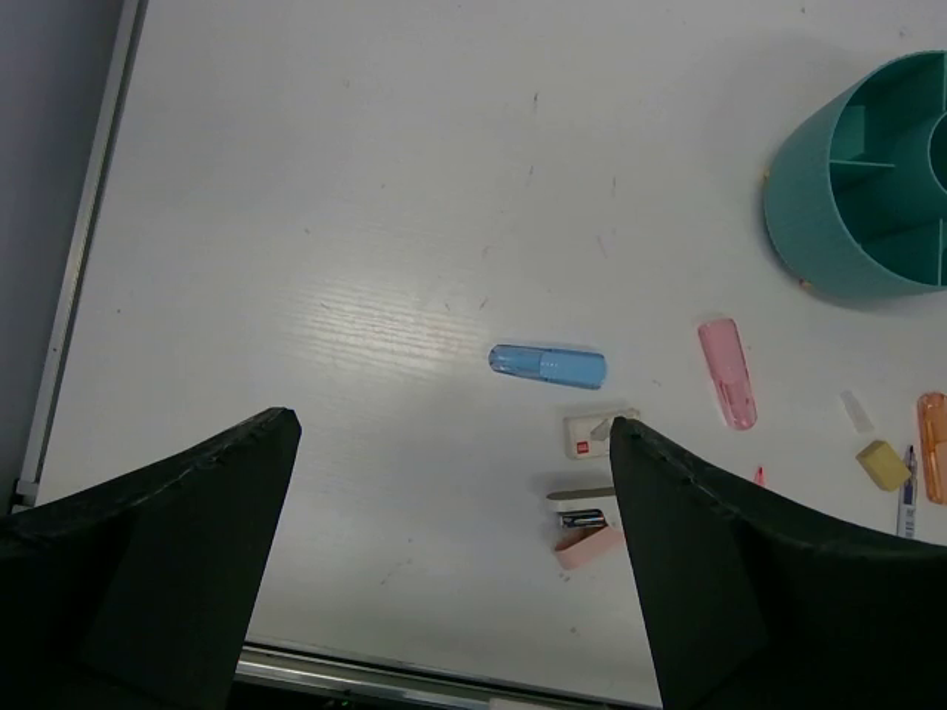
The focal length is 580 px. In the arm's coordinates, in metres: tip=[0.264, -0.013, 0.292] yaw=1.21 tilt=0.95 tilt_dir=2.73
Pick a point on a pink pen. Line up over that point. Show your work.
Pink pen: at (718, 333)
Spot straight below the gripper: (440, 408)
Gap right in the picture ≈ 0.205 m
Gap up in the picture ≈ 0.057 m
Picture right, in the arm's axes = (cos(yaw), sin(yaw)) = (cos(1.21), sin(1.21)) = (0.353, 0.936)
Picture up, in the arm's axes = (-sin(yaw), cos(yaw)) = (-0.936, 0.353)
Move = gap right × picture right + gap up × picture up = 0.205 × (0.353, 0.936) + 0.057 × (-0.936, 0.353) = (0.019, 0.212) m
Goal = tip + move = (0.264, -0.013) + (0.019, 0.212) = (0.283, 0.199) m
Distance to move = √(0.019² + 0.212²) = 0.213 m
Already lined up (within 0.02 m)? 0.213 ≥ 0.02, so no
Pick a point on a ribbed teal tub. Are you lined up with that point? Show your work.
Ribbed teal tub: at (853, 193)
Spot straight below the gripper: (440, 408)
Gap right in the picture ≈ 0.278 m
Gap up in the picture ≈ 0.150 m
Picture right, in the arm's axes = (cos(yaw), sin(yaw)) = (cos(1.21), sin(1.21)) = (0.353, 0.936)
Picture up, in the arm's axes = (-sin(yaw), cos(yaw)) = (-0.936, 0.353)
Move = gap right × picture right + gap up × picture up = 0.278 × (0.353, 0.936) + 0.150 × (-0.936, 0.353) = (-0.042, 0.313) m
Goal = tip + move = (0.264, -0.013) + (-0.042, 0.313) = (0.222, 0.300) m
Distance to move = √((-0.042)² + 0.313²) = 0.316 m
Lined up (within 0.02 m)? 0.316 ≥ 0.02, so no
